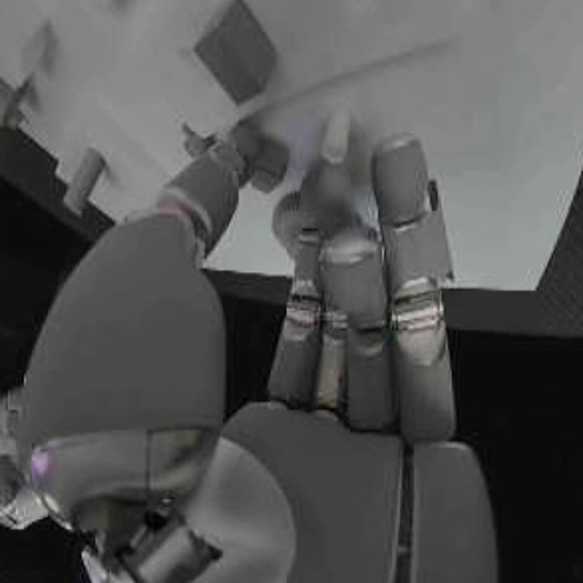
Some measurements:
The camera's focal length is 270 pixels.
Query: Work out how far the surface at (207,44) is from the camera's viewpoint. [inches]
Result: approximately 2.3 in
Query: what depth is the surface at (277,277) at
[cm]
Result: approximately 29.4 cm
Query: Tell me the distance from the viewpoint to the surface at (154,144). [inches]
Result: approximately 5.5 in
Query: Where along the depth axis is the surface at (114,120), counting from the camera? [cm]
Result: approximately 12.7 cm
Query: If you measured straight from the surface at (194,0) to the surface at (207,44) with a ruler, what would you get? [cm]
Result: approximately 2.2 cm
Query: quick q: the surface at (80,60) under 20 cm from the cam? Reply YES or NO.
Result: YES
